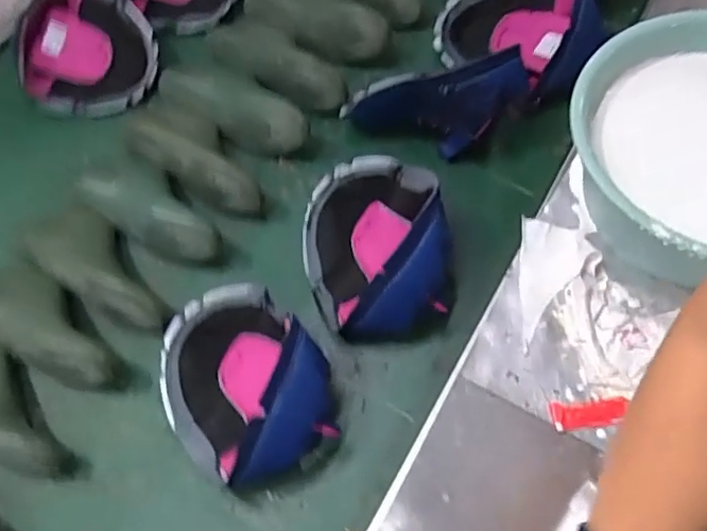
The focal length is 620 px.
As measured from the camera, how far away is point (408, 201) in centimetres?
67.0

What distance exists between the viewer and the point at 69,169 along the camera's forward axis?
30.10 inches

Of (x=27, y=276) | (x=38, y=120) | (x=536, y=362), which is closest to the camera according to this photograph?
(x=536, y=362)

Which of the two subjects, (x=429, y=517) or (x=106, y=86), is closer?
(x=429, y=517)

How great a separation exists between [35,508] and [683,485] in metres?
0.58

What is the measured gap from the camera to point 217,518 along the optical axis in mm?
580

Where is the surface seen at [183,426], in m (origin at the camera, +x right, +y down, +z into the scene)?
(-0.170, 0.160, 0.616)

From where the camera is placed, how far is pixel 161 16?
2.688 feet

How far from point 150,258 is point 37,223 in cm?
12.8

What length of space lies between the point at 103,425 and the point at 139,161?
310 mm

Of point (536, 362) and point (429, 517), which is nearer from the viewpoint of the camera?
point (429, 517)

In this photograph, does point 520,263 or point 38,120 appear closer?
point 520,263

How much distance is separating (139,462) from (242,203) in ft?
0.98

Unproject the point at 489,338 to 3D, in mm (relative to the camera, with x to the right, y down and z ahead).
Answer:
(140, 75, 636)

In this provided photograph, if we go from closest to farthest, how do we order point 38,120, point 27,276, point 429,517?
point 429,517 → point 27,276 → point 38,120

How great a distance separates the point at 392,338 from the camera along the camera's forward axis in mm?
664

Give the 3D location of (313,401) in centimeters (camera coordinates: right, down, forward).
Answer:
(-3.7, 12.5, 56.7)

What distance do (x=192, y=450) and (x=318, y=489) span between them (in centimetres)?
12.9

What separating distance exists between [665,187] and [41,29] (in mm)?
816

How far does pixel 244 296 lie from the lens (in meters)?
0.64

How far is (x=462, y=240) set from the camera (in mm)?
838

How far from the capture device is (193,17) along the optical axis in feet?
2.71

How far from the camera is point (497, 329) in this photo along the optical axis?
0.64m
